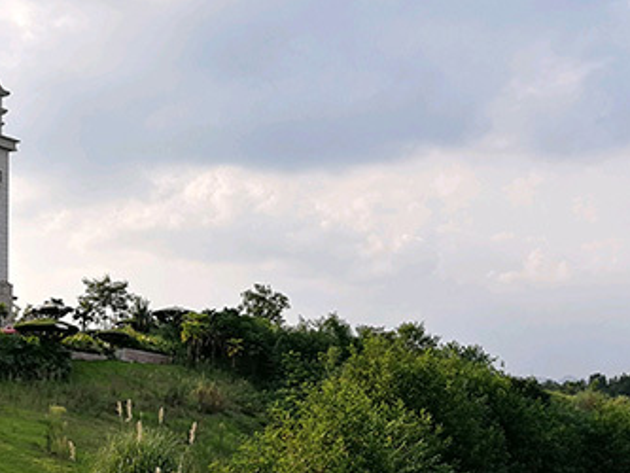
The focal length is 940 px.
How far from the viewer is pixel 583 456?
49.7 meters

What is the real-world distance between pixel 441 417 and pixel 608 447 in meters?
23.1

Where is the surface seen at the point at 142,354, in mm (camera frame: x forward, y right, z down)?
(50797, -8722, 6224)

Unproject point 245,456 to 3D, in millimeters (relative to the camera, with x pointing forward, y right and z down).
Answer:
(20408, -1459, 4727)

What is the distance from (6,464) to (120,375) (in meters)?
19.7

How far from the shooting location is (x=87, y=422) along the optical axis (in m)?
31.9

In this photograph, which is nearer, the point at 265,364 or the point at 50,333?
the point at 50,333

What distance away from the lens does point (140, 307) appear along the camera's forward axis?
2664 inches

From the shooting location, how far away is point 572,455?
157 feet

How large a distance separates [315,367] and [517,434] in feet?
35.1

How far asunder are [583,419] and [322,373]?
18.2 meters

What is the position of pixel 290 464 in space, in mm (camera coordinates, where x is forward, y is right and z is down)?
(18834, -470, 4545)

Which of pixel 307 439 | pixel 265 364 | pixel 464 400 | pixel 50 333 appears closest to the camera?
pixel 307 439

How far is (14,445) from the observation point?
2559cm

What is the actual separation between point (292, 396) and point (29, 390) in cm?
1163

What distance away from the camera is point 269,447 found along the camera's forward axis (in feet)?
66.2

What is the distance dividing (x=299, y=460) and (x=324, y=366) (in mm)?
22895

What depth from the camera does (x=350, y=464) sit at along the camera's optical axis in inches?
769

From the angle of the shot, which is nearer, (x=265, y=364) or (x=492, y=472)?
(x=492, y=472)

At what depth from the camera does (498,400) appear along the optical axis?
42.7 metres

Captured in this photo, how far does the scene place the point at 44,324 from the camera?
44195mm

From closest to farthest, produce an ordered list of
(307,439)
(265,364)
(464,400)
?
(307,439) → (464,400) → (265,364)

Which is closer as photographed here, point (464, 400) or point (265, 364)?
point (464, 400)
